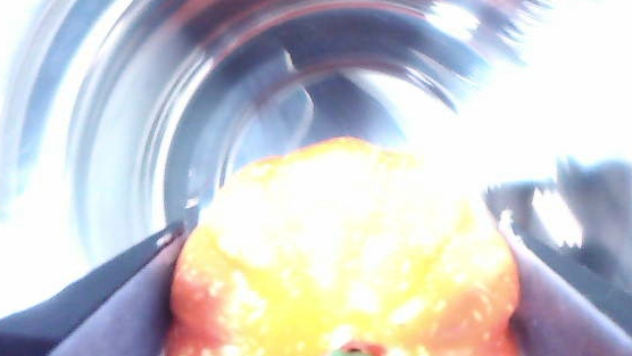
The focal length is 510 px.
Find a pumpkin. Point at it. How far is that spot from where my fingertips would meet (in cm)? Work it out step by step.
Where the fingertips would meet: at (341, 233), depth ≈ 13.4 cm
Pumpkin: at (344, 278), depth ≈ 9.8 cm
Forward = object depth - fingertip depth = 9.8 - 13.4 = -3.6 cm
Right of the fingertips ≈ 0.1 cm
Down from the fingertips ≈ 0.2 cm
Distance = sqrt(forward^2 + right^2 + down^2) = sqrt((-3.6)^2 + 0.1^2 + 0.2^2) = 3.6 cm
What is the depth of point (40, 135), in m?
0.20
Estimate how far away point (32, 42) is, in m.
0.20
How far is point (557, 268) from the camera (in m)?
0.11
